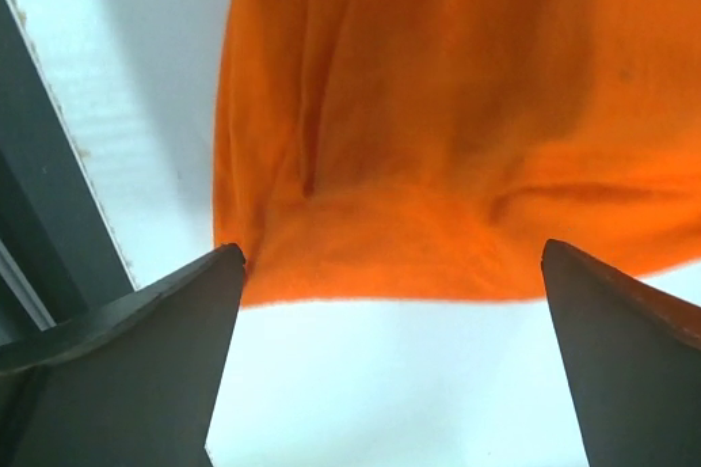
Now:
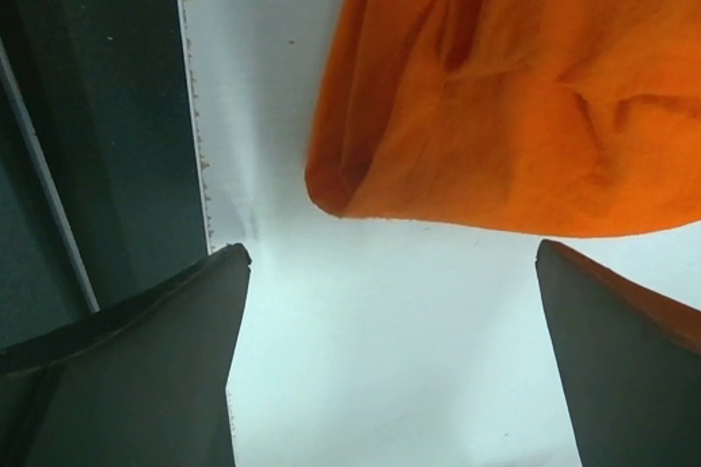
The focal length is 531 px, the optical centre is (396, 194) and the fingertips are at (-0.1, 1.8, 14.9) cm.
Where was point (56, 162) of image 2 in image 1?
[16, 252]
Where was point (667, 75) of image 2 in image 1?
[542, 171]
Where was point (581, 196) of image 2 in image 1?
[482, 267]
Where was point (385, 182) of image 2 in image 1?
[272, 279]
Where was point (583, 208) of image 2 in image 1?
[487, 277]
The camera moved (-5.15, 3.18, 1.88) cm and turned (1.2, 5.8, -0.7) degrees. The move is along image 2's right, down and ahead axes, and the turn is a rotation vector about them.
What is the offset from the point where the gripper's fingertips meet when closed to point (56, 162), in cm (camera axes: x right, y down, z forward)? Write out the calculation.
Match in image 1: (16, 252)
Lens distortion: small
Without the rotation = (16, 252) rotated by (-1.2, -5.8, 0.7) degrees = (-74, 263)
Parallax in x = -74 - 56 = -130 px
Pixels from centre = -74 - 396 = -470 px
Depth = (focal length · move right - pixels from centre · move ahead) / parallax = (531 · (-5.15) - (-470) · 1.88) / (-130) = (-2734.65 - (-883.6)) / (-130) = -1851.05 / (-130) = 14.2 cm
Right of the camera = (x - centre x) · depth / focal length = (56 - 396) · 14.2 / 531 = -9.1 cm
Down from the camera = (y - centre y) · depth / focal length = (162 - 194) · 14.2 / 531 = -0.9 cm
From the fingertips = (right, down, depth) - fingertips = (-9.1, -0.9, 14.2) - (-0.1, 1.8, 14.9) = (-9.0, -2.7, -0.7) cm
Between the fingers? no
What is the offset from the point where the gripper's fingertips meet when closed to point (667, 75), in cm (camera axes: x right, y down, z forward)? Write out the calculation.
Match in image 1: (542, 171)
Lens distortion: small
Without the rotation = (542, 171) rotated by (-1.2, -5.8, 0.7) degrees = (486, 184)
Parallax in x = 486 - 667 = -181 px
Pixels from centre = 486 - 396 = 90 px
Depth = (focal length · move right - pixels from centre · move ahead) / parallax = (531 · (-5.15) - 90 · 1.88) / (-181) = (-2734.65 - 169.2) / (-181) = -2903.85 / (-181) = 16.0 cm
Right of the camera = (x - centre x) · depth / focal length = (667 - 396) · 16.0 / 531 = 8.2 cm
Down from the camera = (y - centre y) · depth / focal length = (75 - 194) · 16.0 / 531 = -3.6 cm
From the fingertips = (right, down, depth) - fingertips = (8.2, -3.6, 16.0) - (-0.1, 1.8, 14.9) = (8.3, -5.4, 1.1) cm
Between the fingers? no
